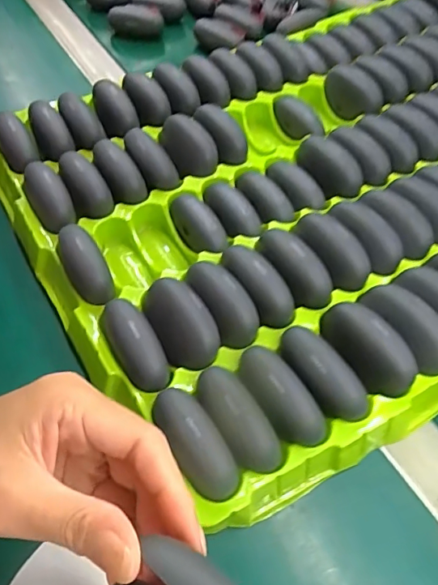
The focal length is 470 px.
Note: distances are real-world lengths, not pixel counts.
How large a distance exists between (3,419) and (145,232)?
229mm

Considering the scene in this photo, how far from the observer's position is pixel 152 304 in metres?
0.314

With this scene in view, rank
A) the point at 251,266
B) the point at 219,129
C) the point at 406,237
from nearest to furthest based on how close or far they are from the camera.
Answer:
the point at 251,266 < the point at 406,237 < the point at 219,129

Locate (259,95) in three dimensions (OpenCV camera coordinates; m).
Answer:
(0.036, -0.182, 0.479)

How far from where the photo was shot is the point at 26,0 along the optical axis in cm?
64.1

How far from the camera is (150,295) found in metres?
0.320

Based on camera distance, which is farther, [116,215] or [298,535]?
[116,215]

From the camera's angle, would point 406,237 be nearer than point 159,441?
No

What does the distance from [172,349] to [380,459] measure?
14.4 centimetres

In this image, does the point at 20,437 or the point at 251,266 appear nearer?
the point at 20,437

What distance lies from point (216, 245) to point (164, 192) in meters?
0.067

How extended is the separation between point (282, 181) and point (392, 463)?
228 mm

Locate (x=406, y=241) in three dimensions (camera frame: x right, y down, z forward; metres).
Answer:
(0.133, -0.033, 0.358)

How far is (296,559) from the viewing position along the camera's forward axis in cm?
25.1

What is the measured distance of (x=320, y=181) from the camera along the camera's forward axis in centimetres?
40.5

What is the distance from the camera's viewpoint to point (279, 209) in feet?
1.283

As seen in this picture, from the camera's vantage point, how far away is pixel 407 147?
0.422m

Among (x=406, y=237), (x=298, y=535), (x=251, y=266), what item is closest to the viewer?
(x=298, y=535)

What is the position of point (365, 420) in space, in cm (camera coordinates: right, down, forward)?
(8.4, 7.7, 27.7)

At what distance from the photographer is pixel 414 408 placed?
0.288 metres

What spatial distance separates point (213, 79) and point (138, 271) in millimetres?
201

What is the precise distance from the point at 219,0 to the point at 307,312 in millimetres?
456

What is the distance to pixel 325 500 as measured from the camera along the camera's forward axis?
0.889 ft
